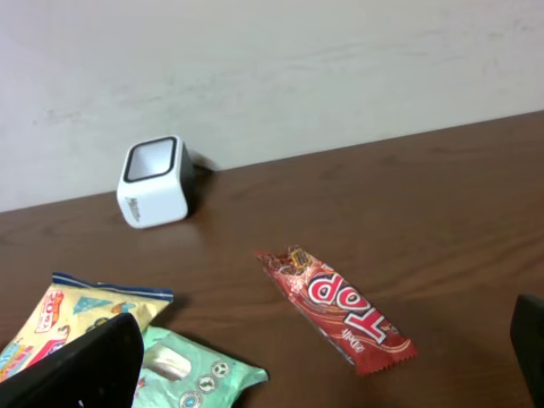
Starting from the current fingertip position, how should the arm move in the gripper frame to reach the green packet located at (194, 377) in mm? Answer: left 84 mm, down 142 mm and forward 106 mm
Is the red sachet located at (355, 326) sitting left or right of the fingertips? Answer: right
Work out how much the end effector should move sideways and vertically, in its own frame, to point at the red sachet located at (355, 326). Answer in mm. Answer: right 29 mm and down 130 mm
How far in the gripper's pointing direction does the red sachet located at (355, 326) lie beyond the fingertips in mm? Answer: 142 mm
